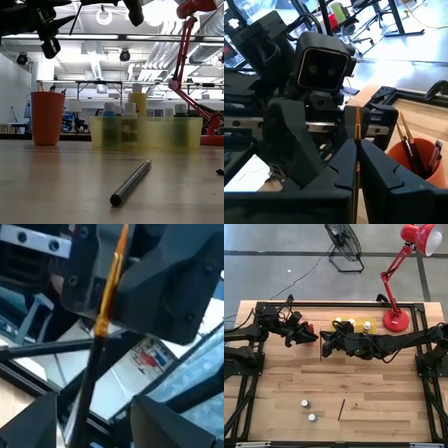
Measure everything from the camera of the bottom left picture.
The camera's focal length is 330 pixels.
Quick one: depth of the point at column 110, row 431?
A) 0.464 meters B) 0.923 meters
B
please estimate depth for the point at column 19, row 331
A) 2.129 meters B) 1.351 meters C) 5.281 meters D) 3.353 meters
A
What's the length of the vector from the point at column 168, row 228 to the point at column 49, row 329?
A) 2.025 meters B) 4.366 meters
A
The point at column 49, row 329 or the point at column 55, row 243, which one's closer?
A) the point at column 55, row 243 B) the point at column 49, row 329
A
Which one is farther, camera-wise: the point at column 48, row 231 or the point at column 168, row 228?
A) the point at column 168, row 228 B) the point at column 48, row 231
B
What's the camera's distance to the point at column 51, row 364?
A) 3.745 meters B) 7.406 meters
A
